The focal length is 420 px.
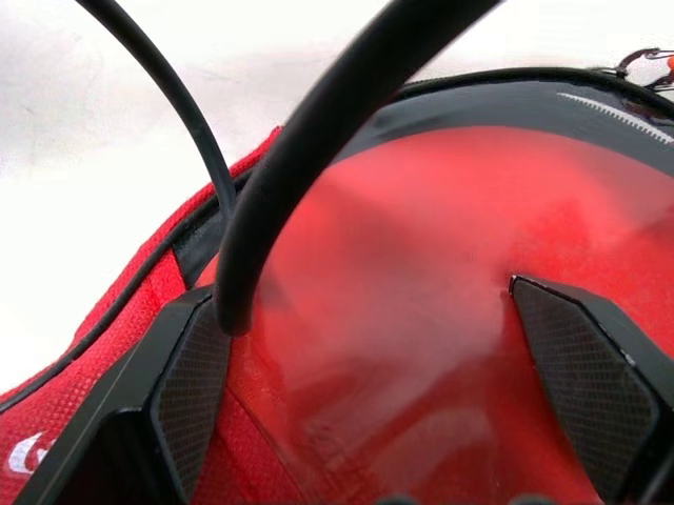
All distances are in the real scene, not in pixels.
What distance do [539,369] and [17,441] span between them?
0.350 ft

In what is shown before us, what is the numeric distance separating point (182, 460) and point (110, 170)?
109 mm

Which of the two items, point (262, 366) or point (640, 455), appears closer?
point (640, 455)

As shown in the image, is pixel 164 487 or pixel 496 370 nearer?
pixel 164 487

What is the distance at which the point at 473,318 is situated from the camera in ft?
0.329

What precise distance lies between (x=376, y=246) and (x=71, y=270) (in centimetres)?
8.8

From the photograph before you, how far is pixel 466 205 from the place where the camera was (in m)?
0.114

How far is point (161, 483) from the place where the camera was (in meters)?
0.064

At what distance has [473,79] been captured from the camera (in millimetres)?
140

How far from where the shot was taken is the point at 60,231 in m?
0.127

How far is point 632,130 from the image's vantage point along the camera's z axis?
0.128m

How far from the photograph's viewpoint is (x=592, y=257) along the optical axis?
0.354ft

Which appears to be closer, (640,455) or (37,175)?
(640,455)

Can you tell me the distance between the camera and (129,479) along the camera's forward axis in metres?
0.060

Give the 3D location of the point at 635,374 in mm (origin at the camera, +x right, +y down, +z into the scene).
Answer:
(47, 19, 62)

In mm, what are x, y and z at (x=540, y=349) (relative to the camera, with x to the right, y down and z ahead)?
(45, 21, 86)

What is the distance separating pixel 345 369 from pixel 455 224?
49 millimetres
